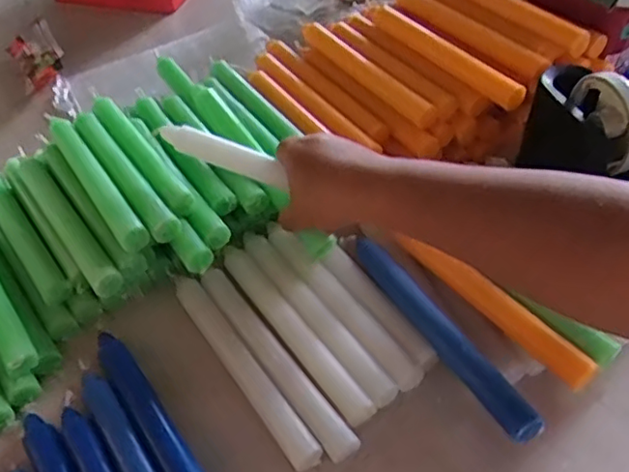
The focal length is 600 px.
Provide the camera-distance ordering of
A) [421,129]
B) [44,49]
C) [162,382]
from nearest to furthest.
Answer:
[162,382], [421,129], [44,49]

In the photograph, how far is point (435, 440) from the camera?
0.414m

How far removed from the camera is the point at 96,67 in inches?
30.83

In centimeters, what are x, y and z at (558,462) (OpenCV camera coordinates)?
(16.1, 15.0, 39.7)

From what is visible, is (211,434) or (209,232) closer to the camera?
(211,434)

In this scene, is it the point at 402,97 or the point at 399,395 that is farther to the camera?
the point at 402,97

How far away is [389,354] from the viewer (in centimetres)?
44.6

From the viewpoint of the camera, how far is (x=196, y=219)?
494 mm

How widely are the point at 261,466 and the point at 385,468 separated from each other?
0.279 feet

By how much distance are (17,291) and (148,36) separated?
46.3cm

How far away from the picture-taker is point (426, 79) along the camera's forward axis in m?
0.546

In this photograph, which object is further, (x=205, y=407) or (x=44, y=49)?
(x=44, y=49)

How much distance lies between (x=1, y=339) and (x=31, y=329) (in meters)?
0.025

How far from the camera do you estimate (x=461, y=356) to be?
415mm

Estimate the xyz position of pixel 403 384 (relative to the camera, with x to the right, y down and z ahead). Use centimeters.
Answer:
(6.4, 10.7, 43.4)

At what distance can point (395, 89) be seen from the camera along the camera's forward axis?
55.9 centimetres

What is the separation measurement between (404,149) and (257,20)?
0.360 metres

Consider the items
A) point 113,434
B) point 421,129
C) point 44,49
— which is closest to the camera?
point 113,434

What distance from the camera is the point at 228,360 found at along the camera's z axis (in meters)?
0.462

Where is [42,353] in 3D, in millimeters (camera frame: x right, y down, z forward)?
(-207, 89, 457)

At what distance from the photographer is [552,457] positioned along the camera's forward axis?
15.78 inches

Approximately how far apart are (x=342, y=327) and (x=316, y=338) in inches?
0.86

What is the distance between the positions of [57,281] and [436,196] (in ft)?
1.018
